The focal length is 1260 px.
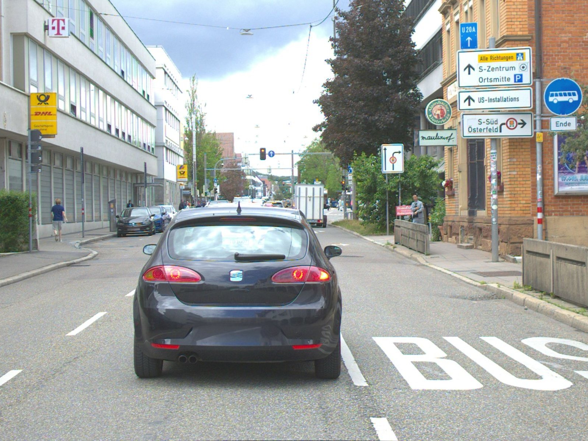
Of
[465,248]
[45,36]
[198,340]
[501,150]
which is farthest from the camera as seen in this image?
[45,36]

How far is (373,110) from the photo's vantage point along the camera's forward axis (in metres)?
58.5

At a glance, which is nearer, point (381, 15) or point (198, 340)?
point (198, 340)

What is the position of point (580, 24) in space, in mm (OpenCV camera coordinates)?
(6868, -4668, 30241)

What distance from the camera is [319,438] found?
8183 mm

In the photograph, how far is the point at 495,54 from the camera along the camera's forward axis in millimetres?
29701

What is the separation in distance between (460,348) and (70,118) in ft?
145

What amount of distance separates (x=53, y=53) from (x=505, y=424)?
45.9 metres

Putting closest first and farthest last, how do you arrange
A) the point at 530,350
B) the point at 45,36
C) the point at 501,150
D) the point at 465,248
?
1. the point at 530,350
2. the point at 501,150
3. the point at 465,248
4. the point at 45,36

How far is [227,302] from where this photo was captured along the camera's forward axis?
969 centimetres

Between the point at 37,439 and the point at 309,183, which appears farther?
the point at 309,183

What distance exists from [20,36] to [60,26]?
12.5ft

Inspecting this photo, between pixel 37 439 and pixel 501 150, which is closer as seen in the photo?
pixel 37 439

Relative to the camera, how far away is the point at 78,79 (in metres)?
58.9

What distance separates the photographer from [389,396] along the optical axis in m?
10.1

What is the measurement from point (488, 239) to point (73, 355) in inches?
919

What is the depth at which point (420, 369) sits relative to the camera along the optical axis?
11732 mm

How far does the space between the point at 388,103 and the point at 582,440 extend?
2075 inches

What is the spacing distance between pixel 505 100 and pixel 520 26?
1.92 metres

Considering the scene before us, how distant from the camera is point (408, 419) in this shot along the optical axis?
9080mm

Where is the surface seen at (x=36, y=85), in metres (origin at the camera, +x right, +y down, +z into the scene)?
(-10.01, -5.23, 48.98)

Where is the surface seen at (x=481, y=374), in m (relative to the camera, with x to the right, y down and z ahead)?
(1.71, 1.39, 11.47)

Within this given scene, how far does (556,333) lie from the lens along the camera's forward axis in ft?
49.6
